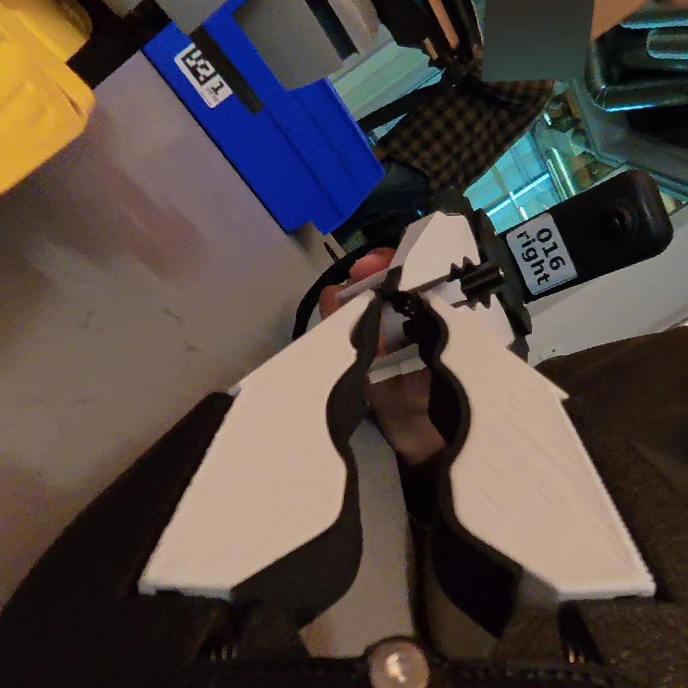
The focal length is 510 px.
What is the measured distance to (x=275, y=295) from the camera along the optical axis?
0.36 m

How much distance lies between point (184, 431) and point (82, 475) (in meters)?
0.07

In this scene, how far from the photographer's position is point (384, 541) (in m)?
0.28

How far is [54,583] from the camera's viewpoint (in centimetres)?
6.9

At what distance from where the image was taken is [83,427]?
6.09 inches

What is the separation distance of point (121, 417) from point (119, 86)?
248 millimetres

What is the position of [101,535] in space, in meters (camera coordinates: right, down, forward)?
(-0.032, 0.026, 0.074)

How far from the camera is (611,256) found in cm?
24.9

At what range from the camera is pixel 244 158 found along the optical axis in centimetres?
43.5

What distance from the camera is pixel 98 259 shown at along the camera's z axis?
8.18 inches

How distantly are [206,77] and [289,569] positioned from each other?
419 millimetres

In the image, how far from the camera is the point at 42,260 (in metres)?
0.18

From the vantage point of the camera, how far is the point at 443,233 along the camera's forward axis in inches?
8.11

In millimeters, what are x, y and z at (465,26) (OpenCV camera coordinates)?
(363, -926, 1464)

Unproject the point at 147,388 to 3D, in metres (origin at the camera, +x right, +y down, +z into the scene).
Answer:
(-0.066, 0.015, 0.188)
